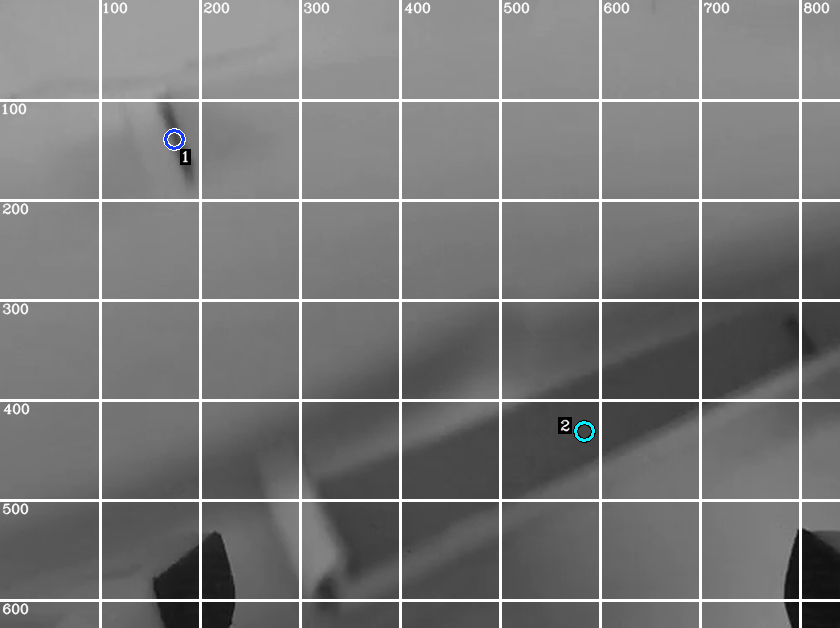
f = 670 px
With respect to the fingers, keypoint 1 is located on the left.
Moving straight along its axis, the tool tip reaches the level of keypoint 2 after 6.3 centimeters.
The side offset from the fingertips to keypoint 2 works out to 1.8 centimeters right.
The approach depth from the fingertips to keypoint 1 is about 10.9 centimeters.
